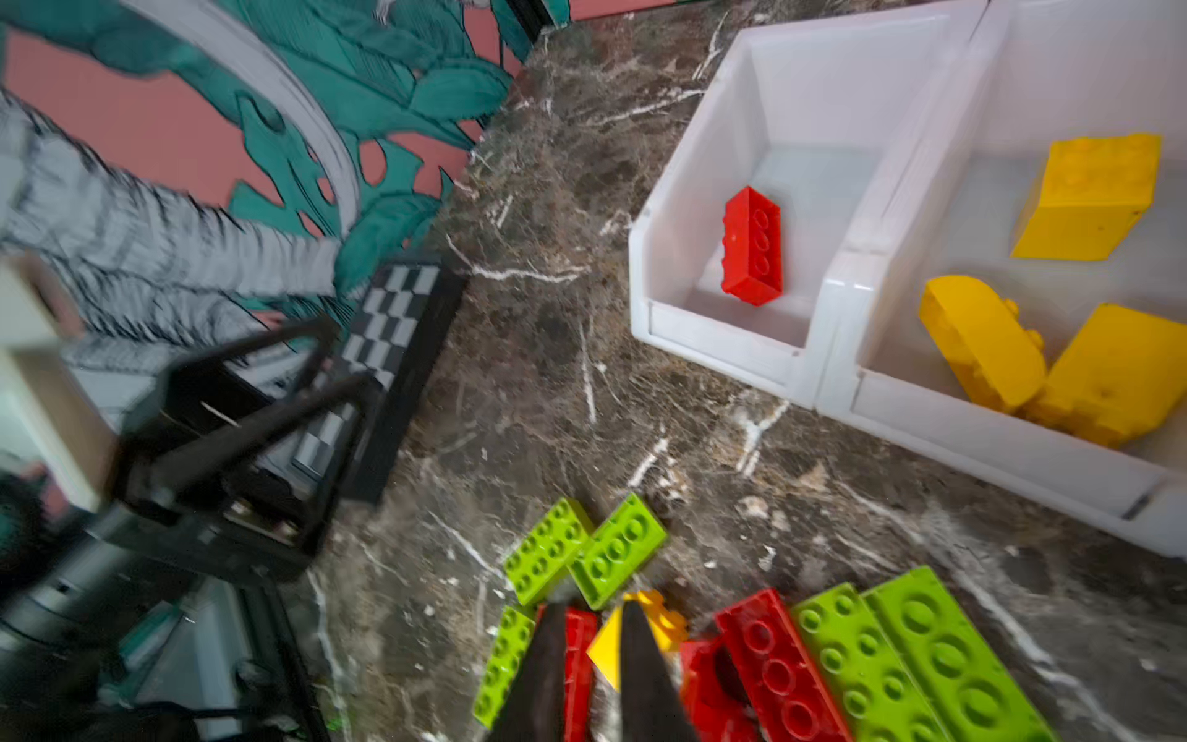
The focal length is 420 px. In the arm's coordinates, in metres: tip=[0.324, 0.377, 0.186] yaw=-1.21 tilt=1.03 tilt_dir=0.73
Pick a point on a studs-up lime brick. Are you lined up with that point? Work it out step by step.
Studs-up lime brick: at (978, 702)
Spot straight below the gripper: (737, 612)
Gap right in the image ≈ 0.087 m
Gap up in the image ≈ -0.030 m
Image right, in the arm's axes = (cos(yaw), sin(yaw)) = (cos(-1.21), sin(-1.21)) = (0.353, -0.936)
Image up, in the arm's axes = (-sin(yaw), cos(yaw)) = (0.936, 0.353)
Move = gap right × image right + gap up × image up = 0.087 × (0.353, -0.936) + (-0.030) × (0.936, 0.353) = (0.003, -0.092) m
Goal = tip + move = (0.324, 0.377) + (0.003, -0.092) = (0.327, 0.285) m
Length of the move = √(0.003² + (-0.092)²) = 0.092 m
Lined up (within 0.02 m)? 0.092 ≥ 0.02, so no
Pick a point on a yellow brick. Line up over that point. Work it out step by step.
Yellow brick: at (991, 351)
Spot straight below the gripper: (737, 612)
Gap right in the image ≈ 0.126 m
Gap up in the image ≈ 0.093 m
Image right, in the arm's axes = (cos(yaw), sin(yaw)) = (cos(-1.21), sin(-1.21)) = (0.353, -0.936)
Image up, in the arm's axes = (-sin(yaw), cos(yaw)) = (0.936, 0.353)
Move = gap right × image right + gap up × image up = 0.126 × (0.353, -0.936) + 0.093 × (0.936, 0.353) = (0.132, -0.085) m
Goal = tip + move = (0.324, 0.377) + (0.132, -0.085) = (0.456, 0.292) m
Length of the move = √(0.132² + (-0.085)²) = 0.157 m
Lined up to begin with (within 0.02 m)? 0.157 ≥ 0.02, so no
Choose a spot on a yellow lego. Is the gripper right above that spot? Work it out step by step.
Yellow lego: at (1082, 168)
Spot straight below the gripper: (737, 612)
Gap right in the image ≈ 0.175 m
Gap up in the image ≈ 0.157 m
Image right, in the arm's axes = (cos(yaw), sin(yaw)) = (cos(-1.21), sin(-1.21)) = (0.353, -0.936)
Image up, in the arm's axes = (-sin(yaw), cos(yaw)) = (0.936, 0.353)
Move = gap right × image right + gap up × image up = 0.175 × (0.353, -0.936) + 0.157 × (0.936, 0.353) = (0.209, -0.108) m
Goal = tip + move = (0.324, 0.377) + (0.209, -0.108) = (0.533, 0.269) m
Length of the move = √(0.209² + (-0.108)²) = 0.235 m
Lined up (within 0.02 m)? 0.235 ≥ 0.02, so no
